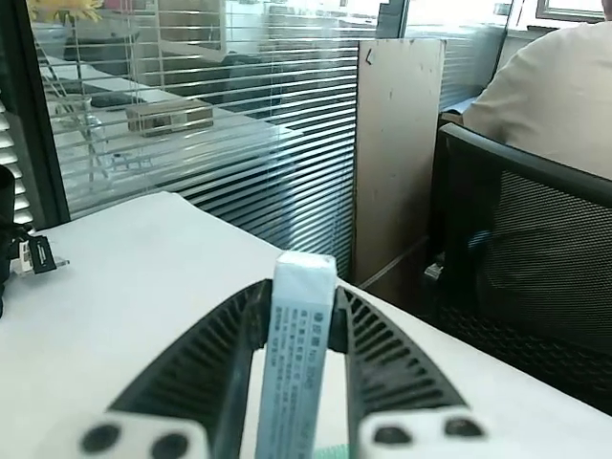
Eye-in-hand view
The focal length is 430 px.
the pinched pale blue block at (301, 364) vs the spot at (151, 170) farther: the spot at (151, 170)
the spot at (156, 332) camera depth: 44.3 centimeters
shallower of the spot at (333, 239) and the spot at (18, 286): the spot at (18, 286)
the spot at (206, 69) depth: 74.6 centimeters
depth of the spot at (168, 138): 73.0 centimeters
